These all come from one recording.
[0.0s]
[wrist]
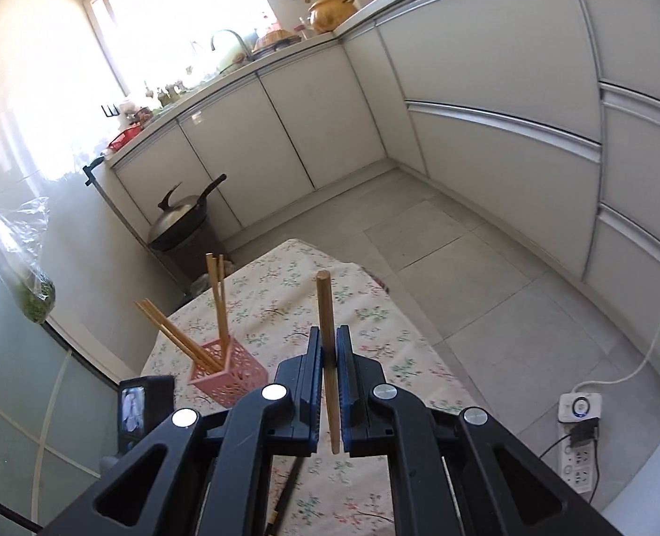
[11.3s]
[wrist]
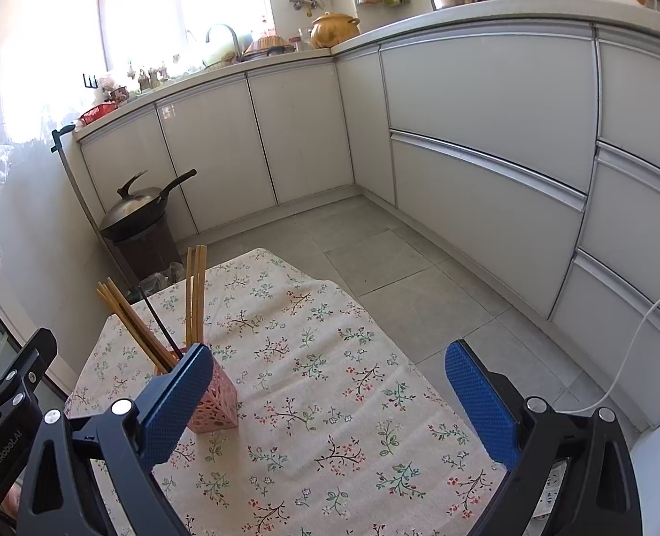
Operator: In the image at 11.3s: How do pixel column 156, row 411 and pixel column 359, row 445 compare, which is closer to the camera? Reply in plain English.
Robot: Of pixel column 156, row 411 and pixel column 359, row 445, nearest the camera position is pixel column 156, row 411.
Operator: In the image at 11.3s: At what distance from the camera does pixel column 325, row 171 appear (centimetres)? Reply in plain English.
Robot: The picture puts pixel column 325, row 171 at a depth of 133.9 cm.
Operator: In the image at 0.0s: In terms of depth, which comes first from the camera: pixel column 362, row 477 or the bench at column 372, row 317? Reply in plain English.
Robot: The nearer to the camera, of pixel column 362, row 477 and the bench at column 372, row 317, is pixel column 362, row 477.
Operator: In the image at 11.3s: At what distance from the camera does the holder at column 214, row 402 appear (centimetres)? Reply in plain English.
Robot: In camera coordinates, the holder at column 214, row 402 has a depth of 28.6 cm.
